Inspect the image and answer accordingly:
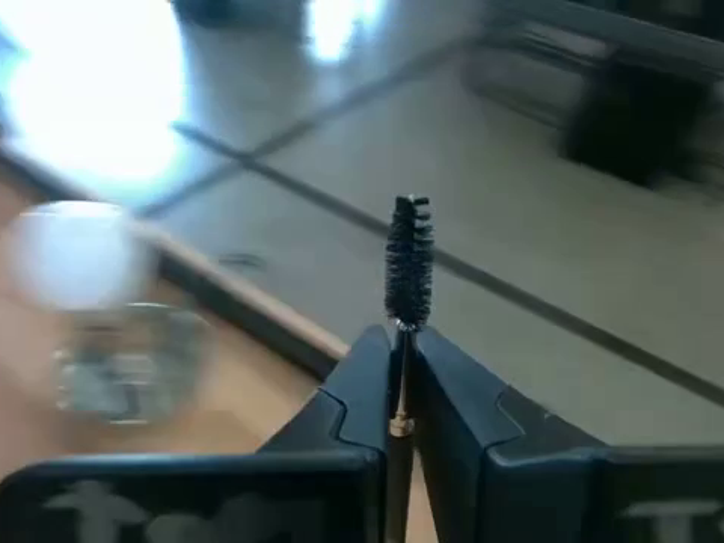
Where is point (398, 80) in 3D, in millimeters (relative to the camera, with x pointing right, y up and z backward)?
(214, 1103, -2823)

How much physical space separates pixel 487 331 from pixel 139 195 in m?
1.35

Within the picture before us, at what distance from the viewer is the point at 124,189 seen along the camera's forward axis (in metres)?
1.85

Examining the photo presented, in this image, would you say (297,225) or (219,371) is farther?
(297,225)

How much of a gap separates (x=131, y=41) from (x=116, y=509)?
330.1cm

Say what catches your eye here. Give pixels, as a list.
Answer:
- thin spoolie brush (408, 261)

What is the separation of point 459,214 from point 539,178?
1.726 feet

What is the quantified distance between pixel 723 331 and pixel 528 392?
82.4cm

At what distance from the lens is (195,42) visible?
2.87 m

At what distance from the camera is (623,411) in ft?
4.62

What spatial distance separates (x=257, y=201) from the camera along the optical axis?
6.190ft

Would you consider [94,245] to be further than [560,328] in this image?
No

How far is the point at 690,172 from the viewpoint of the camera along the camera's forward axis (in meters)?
2.46

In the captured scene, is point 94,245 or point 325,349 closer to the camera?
point 94,245

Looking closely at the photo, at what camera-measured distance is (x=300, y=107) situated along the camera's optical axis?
8.059 ft

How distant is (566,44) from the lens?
2586mm

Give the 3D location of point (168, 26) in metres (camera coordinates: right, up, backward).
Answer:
(-1.196, 1.514, -2.992)

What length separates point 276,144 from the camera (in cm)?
219.4
